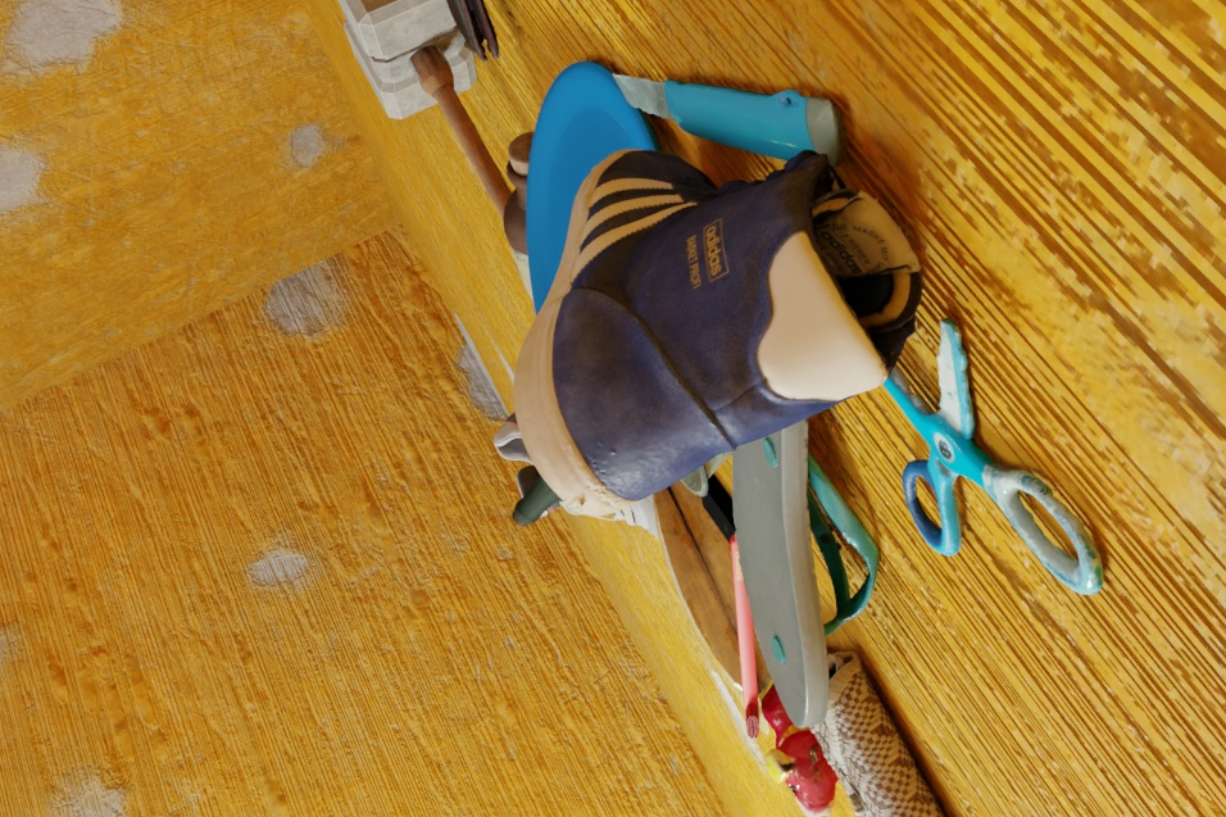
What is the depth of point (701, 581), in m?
0.918
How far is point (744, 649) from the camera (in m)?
0.874
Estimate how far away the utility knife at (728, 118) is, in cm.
48.2
